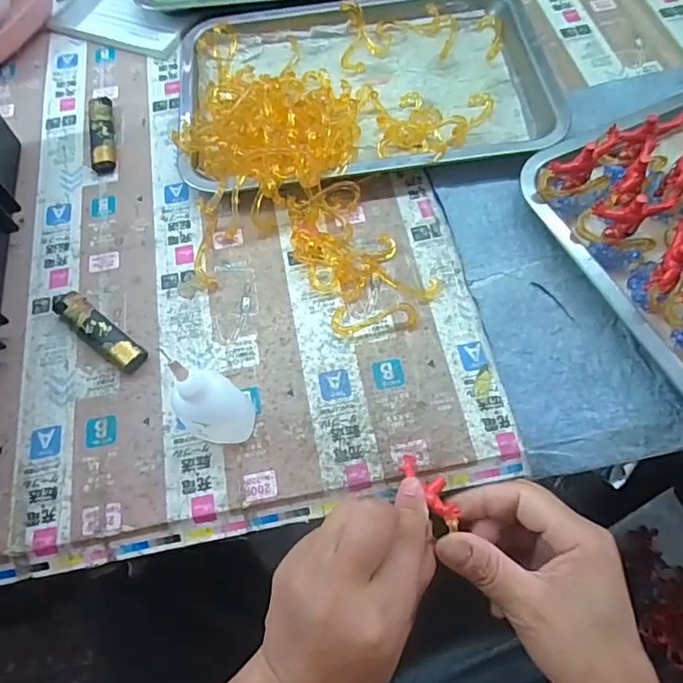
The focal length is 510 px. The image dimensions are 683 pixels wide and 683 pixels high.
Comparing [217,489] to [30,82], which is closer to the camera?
[217,489]

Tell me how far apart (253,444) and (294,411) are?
33mm

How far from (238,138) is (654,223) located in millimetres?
310

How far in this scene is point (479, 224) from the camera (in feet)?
1.261

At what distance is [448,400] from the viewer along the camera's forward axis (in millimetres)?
330

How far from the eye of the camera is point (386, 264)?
37.5cm

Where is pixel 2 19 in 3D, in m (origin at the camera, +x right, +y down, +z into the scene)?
(-0.320, -0.304, 0.484)

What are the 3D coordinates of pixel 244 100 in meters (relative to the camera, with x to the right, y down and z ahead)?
(-0.074, -0.184, 0.392)

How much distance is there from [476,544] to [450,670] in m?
0.196

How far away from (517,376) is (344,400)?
11.2 centimetres

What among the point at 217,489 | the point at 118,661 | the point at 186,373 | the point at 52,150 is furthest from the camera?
the point at 118,661

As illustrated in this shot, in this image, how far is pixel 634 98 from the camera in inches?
16.65

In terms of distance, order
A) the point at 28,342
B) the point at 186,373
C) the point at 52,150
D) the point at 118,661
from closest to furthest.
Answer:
the point at 186,373 < the point at 28,342 < the point at 52,150 < the point at 118,661

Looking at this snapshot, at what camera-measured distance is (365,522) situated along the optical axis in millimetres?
239

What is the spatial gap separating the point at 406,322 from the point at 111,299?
0.703ft

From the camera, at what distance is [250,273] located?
377 mm

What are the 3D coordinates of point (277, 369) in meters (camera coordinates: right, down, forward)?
(-0.043, 0.019, 0.345)

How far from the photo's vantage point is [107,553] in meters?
0.307

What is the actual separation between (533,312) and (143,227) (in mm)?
298

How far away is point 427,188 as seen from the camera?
401 mm

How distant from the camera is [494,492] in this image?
0.925 ft

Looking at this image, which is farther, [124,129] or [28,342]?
[124,129]

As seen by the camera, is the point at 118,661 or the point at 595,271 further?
the point at 118,661
